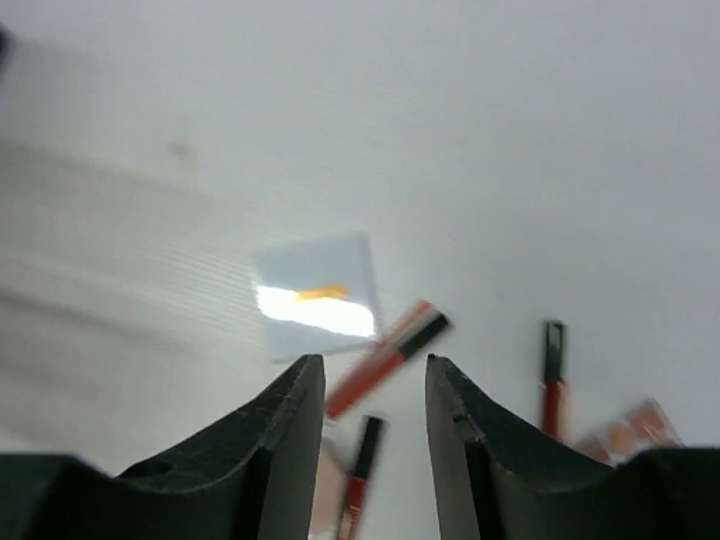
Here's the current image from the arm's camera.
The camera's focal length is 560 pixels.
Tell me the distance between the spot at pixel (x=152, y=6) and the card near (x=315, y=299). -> 0.261 m or so.
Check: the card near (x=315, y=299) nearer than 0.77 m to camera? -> yes
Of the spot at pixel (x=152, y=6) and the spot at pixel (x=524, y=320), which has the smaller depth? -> It looks like the spot at pixel (x=524, y=320) is nearer.
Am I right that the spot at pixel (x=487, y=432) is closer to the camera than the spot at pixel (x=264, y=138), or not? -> yes
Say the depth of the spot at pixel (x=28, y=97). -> I'd say 0.421 m.
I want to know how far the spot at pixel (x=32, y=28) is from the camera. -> Its depth is about 0.431 m.
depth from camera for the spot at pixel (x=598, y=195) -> 0.382 m from the camera.
